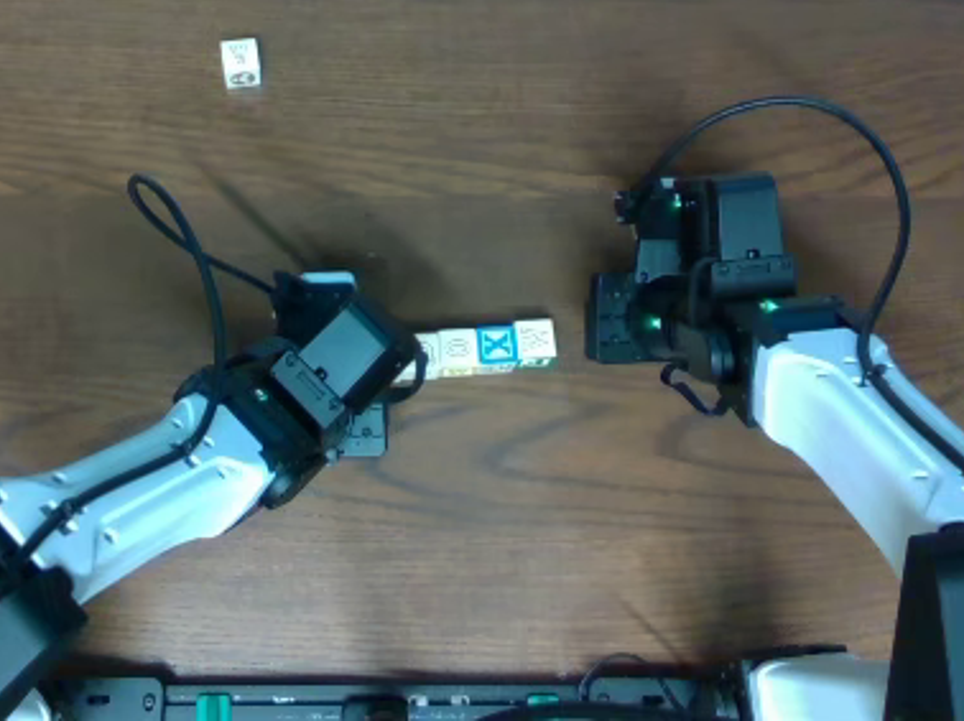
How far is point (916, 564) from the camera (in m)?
0.45
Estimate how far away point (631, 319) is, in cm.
80.8
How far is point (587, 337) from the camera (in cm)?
83.0
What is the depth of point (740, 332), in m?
0.64
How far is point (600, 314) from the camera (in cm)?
80.8
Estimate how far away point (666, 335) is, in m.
0.77
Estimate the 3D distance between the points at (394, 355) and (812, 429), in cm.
23.3
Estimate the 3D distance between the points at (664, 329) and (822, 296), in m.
0.12
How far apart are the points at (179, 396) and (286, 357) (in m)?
0.07
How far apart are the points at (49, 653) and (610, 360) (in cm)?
48.2
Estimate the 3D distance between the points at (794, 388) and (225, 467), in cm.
29.3
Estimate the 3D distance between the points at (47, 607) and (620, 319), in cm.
49.3
